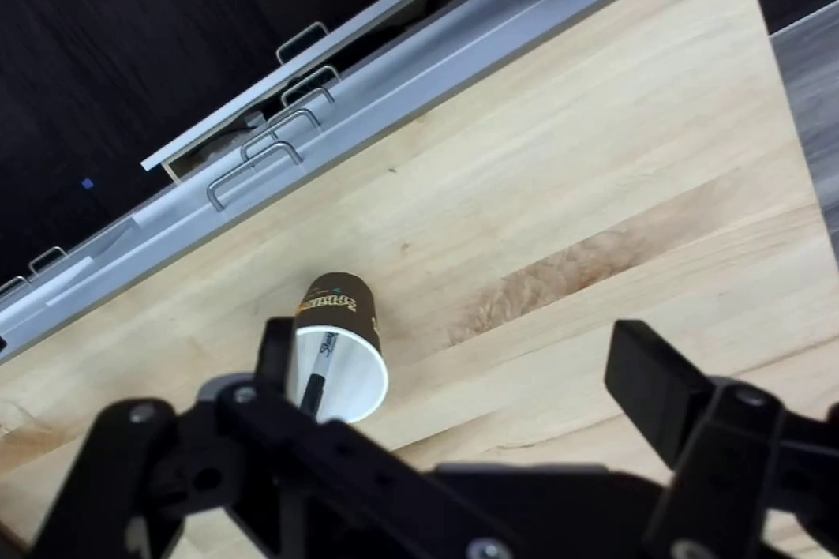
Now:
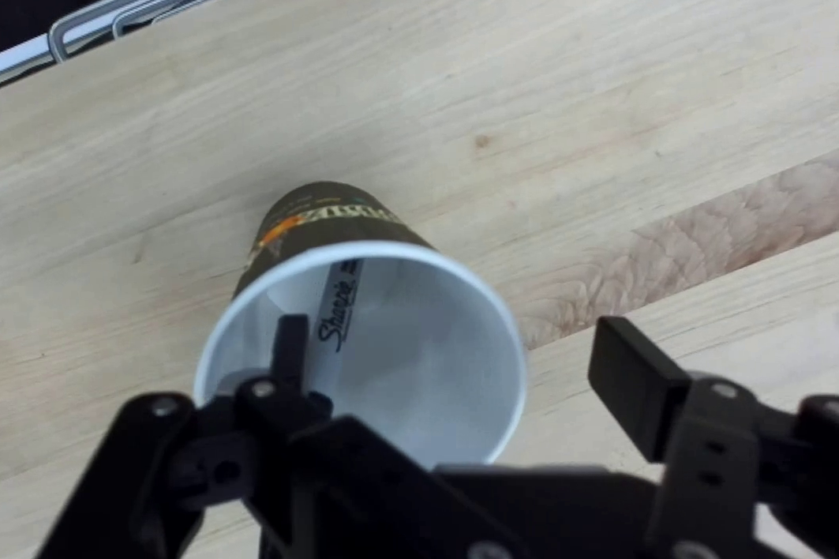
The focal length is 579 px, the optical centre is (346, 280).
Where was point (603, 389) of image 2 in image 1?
on the gripper
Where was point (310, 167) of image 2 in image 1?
[324, 267]
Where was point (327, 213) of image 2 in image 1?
[315, 303]
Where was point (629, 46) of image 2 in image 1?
[469, 195]
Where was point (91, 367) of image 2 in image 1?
[243, 361]
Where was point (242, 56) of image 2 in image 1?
[285, 226]
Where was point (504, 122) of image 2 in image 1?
[413, 236]
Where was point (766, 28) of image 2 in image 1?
[544, 175]
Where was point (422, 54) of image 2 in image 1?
[365, 214]
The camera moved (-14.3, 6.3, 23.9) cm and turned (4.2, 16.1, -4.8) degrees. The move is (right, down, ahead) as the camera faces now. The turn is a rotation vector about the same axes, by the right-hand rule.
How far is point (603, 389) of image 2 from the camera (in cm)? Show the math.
In image 1: it moves with the camera, so can't triangulate
Depth ≈ 15.6 cm
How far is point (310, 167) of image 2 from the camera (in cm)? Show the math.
In image 1: (324, 267)
Lens distortion: small
With the camera's turn undone = (324, 267) rotated by (-4.2, -16.1, 4.8) degrees = (154, 301)
Parallax in x = 154 - 310 = -156 px
Pixels from centre = 154 - 346 = -192 px
Depth = (focal length × move right - pixels from centre × move ahead) / parallax = (579 × (-14.3) - (-192) × 23.9) / (-156) = (-8279.7 - (-4588.8)) / (-156) = -3690.9 / (-156) = 23.7 cm
